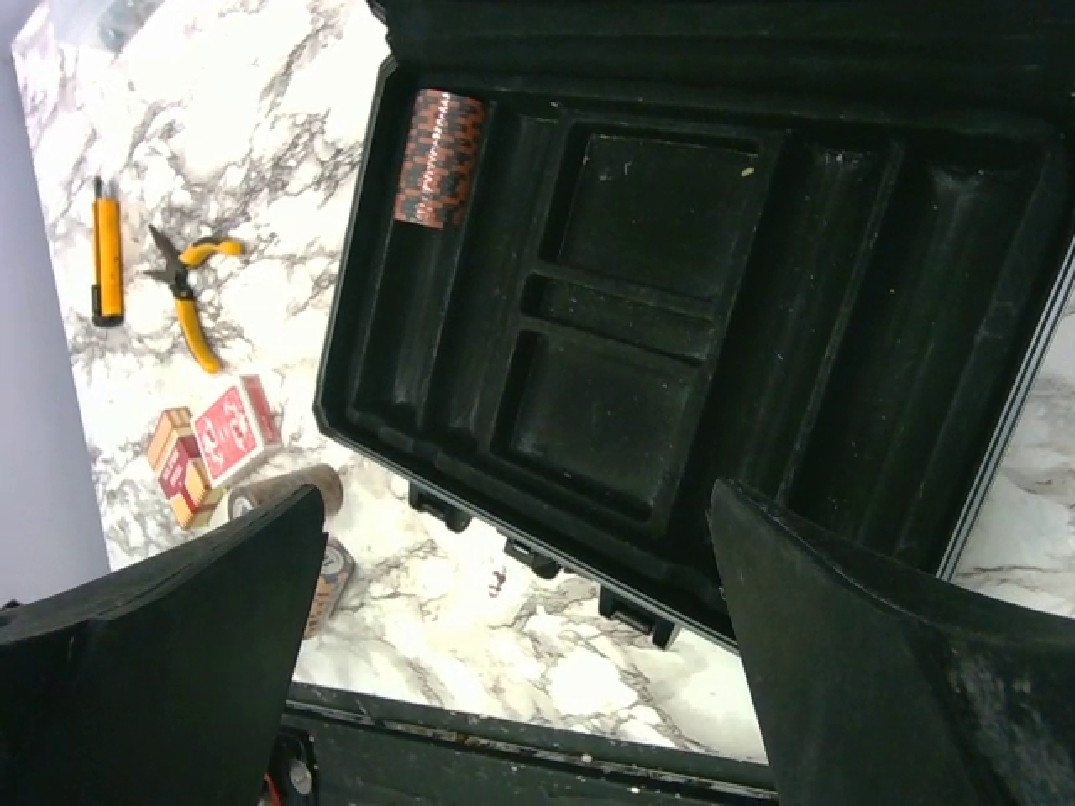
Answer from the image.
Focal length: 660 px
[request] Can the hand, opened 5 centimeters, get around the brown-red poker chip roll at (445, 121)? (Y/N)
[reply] Y
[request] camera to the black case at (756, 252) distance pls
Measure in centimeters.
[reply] 27.1 centimeters
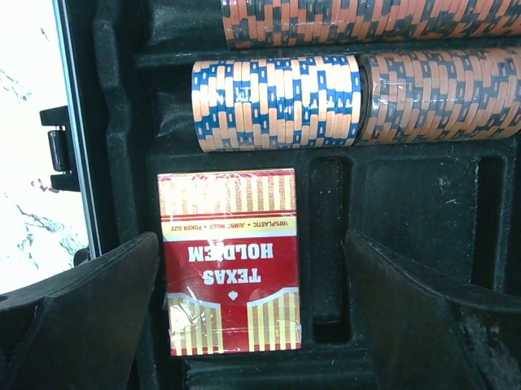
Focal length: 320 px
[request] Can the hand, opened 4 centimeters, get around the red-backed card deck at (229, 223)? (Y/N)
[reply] N
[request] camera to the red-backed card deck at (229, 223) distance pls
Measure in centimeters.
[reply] 15.6 centimeters
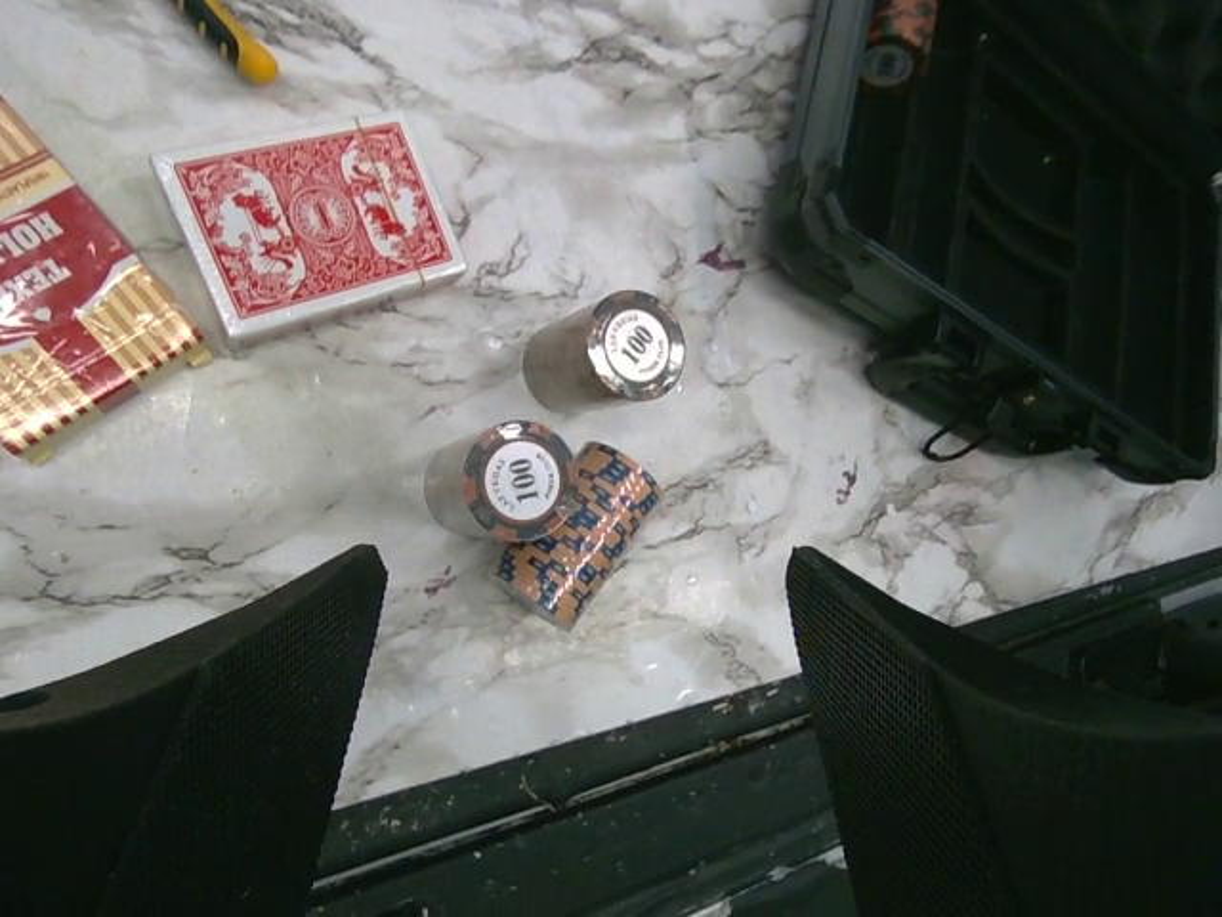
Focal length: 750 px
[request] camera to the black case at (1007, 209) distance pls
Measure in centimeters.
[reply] 43.3 centimeters
